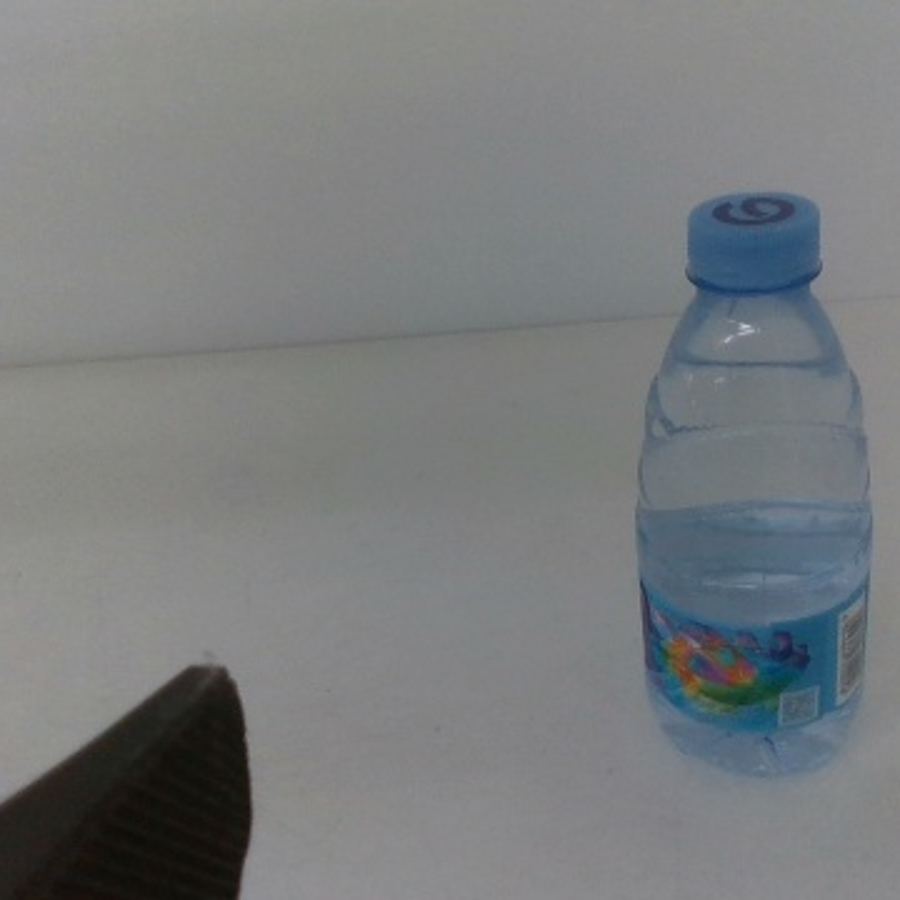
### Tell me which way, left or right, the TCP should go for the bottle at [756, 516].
Hmm, right.

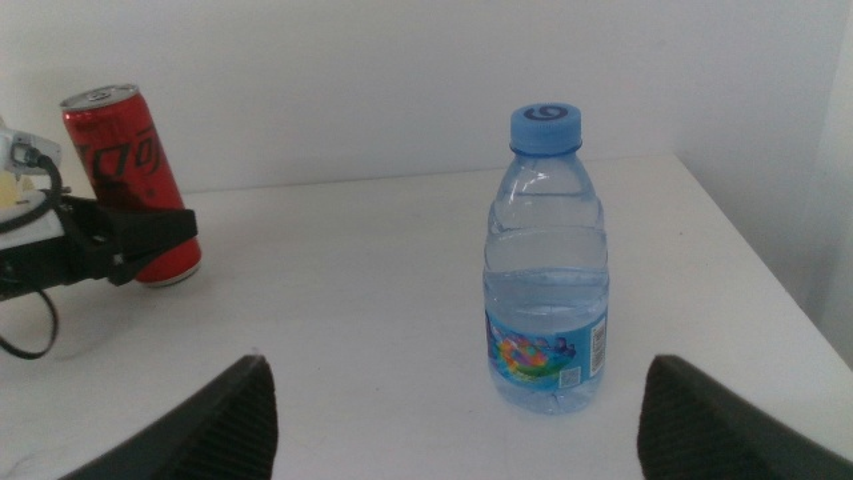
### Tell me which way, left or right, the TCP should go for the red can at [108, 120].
Hmm, left.

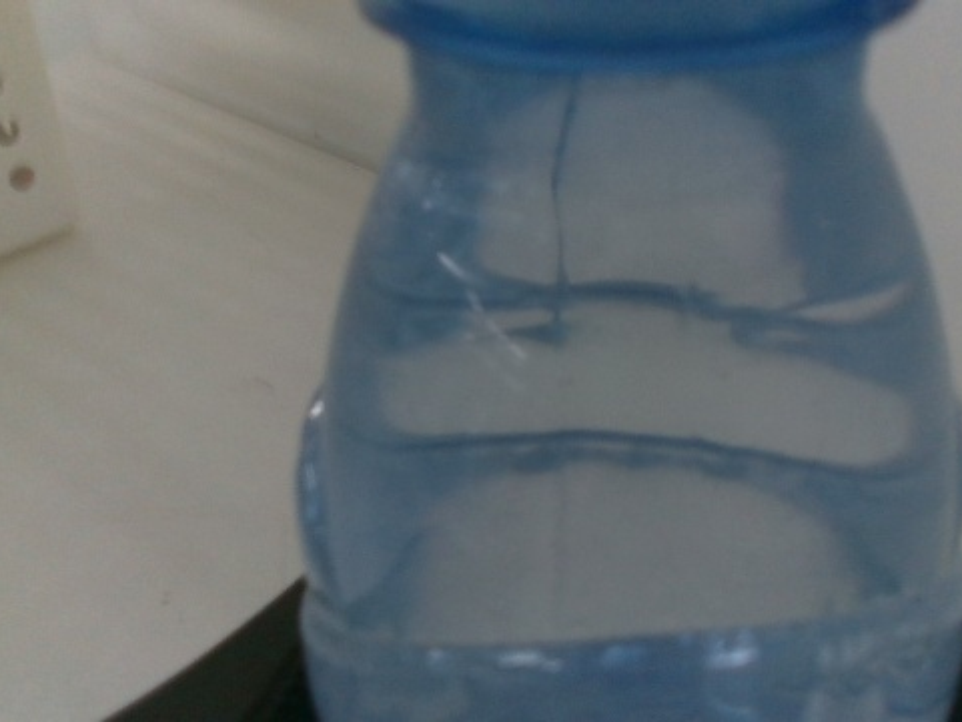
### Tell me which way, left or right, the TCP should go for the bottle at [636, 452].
Hmm, right.

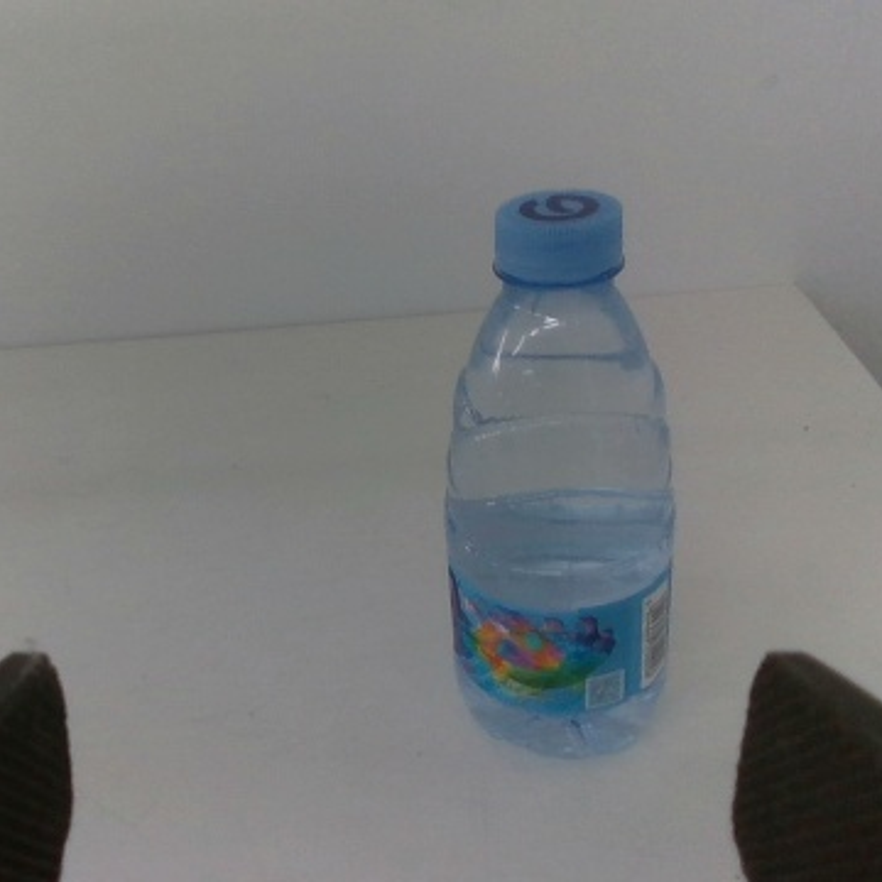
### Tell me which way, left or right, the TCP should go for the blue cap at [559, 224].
Hmm, right.

